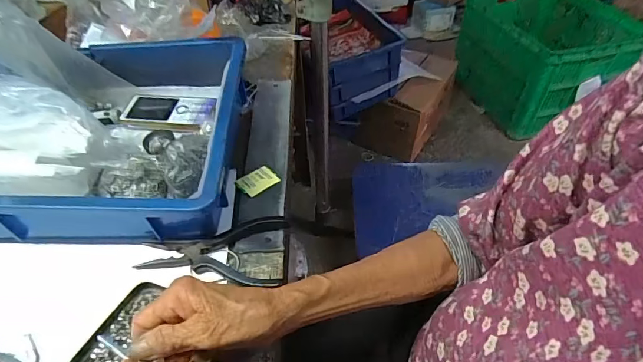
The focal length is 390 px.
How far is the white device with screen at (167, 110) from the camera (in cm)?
52.1
